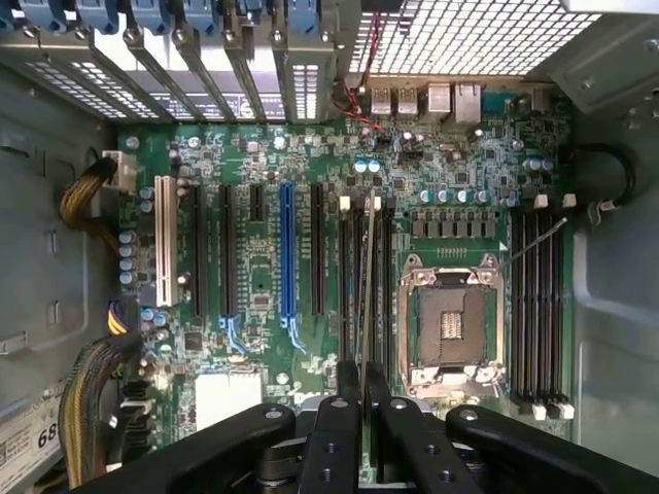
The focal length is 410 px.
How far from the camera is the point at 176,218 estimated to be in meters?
0.277

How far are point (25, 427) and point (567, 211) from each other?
1.140 ft

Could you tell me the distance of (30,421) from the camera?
20.0 cm

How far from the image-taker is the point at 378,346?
0.286 m

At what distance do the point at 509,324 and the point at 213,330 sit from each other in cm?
21.1

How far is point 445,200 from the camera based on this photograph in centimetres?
27.9

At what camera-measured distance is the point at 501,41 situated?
0.666 feet

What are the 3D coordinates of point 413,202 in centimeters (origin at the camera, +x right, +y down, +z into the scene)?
(6.0, -3.5, 28.6)

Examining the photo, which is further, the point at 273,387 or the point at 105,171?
the point at 273,387

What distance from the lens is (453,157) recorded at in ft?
0.916

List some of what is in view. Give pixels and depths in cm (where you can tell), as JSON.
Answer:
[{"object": "ram", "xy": [368, 272]}, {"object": "empty CPU socket", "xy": [453, 324], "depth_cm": 28.8}]

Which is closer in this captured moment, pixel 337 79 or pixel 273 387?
pixel 337 79

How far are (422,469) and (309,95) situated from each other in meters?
0.198

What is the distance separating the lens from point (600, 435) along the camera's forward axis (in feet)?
0.881

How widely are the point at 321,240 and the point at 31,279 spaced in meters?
0.164

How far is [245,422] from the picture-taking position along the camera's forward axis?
95 millimetres

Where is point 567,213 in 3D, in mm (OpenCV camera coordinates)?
(170, -27, 285)

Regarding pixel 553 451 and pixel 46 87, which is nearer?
pixel 553 451
